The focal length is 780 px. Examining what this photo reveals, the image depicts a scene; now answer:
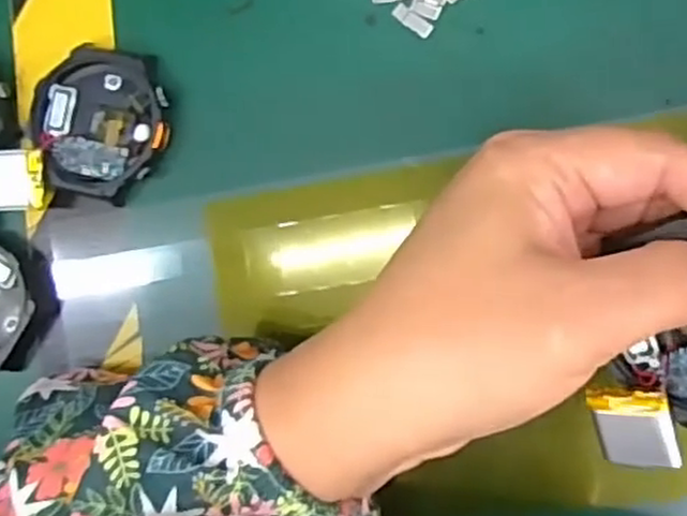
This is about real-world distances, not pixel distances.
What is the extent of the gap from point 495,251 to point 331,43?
126mm

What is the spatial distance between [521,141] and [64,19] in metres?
0.18

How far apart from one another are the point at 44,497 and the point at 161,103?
5.21 inches

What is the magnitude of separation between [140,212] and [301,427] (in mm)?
127

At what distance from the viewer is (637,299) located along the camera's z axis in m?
0.17

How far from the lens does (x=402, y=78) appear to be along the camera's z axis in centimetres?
26.7

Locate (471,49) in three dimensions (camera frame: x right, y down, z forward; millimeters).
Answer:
(44, -73, 264)

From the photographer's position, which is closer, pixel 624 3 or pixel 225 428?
pixel 225 428

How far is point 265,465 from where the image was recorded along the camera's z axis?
7.37 inches

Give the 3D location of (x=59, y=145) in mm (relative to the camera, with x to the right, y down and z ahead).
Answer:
(-102, -41, 279)

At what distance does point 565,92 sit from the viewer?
0.914 ft

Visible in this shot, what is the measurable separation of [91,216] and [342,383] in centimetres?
14.6

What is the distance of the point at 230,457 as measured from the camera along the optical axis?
0.626ft

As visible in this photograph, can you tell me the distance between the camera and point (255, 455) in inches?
7.38

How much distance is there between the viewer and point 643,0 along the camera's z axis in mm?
275

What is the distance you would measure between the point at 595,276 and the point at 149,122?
0.559ft

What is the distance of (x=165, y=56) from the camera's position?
281 millimetres

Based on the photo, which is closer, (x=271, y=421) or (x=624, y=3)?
(x=271, y=421)

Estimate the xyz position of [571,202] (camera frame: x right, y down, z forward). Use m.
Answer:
(0.057, -0.014, 0.192)

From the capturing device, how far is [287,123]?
0.27 meters
